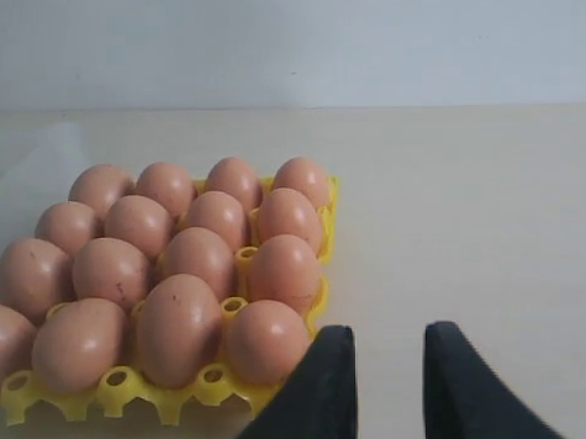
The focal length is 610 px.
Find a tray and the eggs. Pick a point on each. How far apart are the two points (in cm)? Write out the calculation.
Tray: at (160, 401), depth: about 31.1 cm
Eggs: at (199, 255), depth: about 34.7 cm
Difference in the image plane: about 7.1 cm
Depth difference = 34.7 - 31.1 = 3.6 cm
Straight-line distance = sqrt(difference in the image plane^2 + depth difference^2) = sqrt(7.1^2 + 3.6^2) = 8.0 cm
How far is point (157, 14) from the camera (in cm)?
65.8
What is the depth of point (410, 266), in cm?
44.8
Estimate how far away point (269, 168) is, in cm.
58.4
